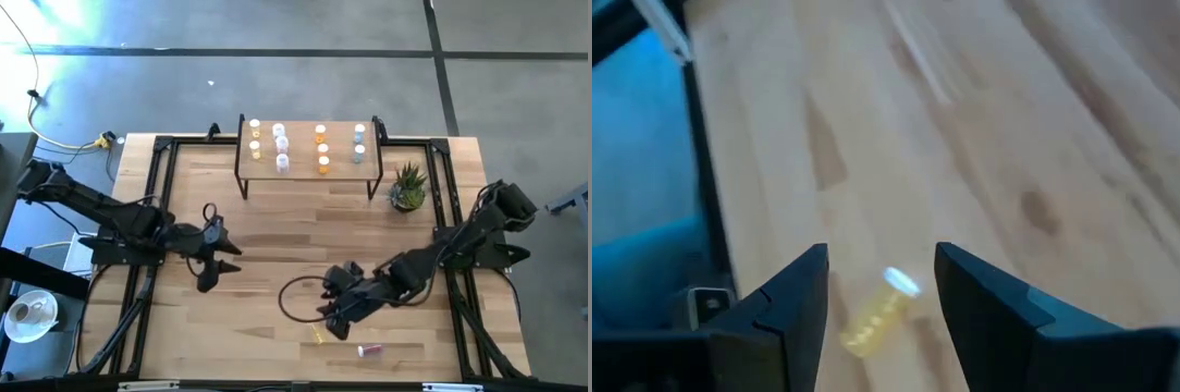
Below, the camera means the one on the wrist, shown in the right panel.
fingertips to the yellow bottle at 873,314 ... 168mm.
